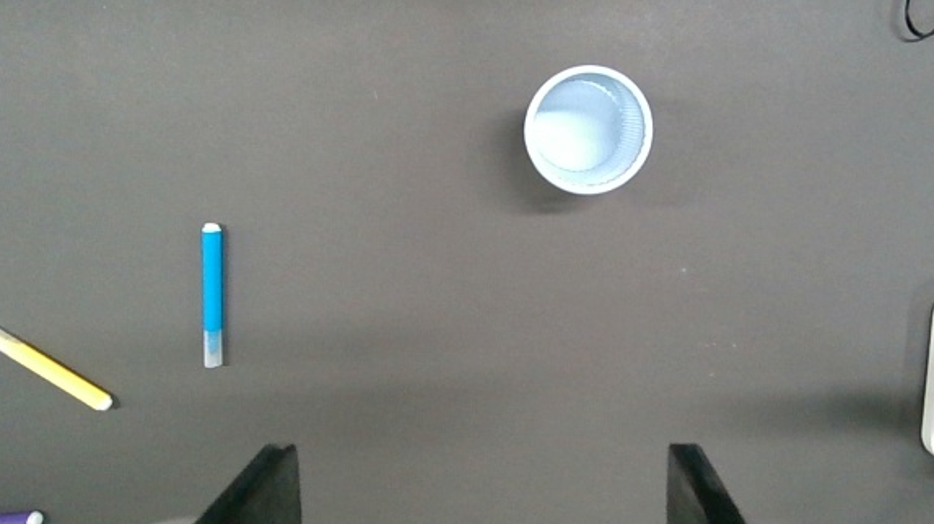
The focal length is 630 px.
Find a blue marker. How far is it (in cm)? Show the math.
Position in the image: (212, 233)
Endpoints: (212, 223), (212, 366)
Apparent size = 366 - 223 = 143 px
Actual size: about 13.5 cm
Depth = focal length * actual size / apparent size = 630 * 13.5 / 143 = 59.5 cm
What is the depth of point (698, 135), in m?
0.539
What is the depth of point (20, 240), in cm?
56.4
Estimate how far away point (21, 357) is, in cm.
57.5
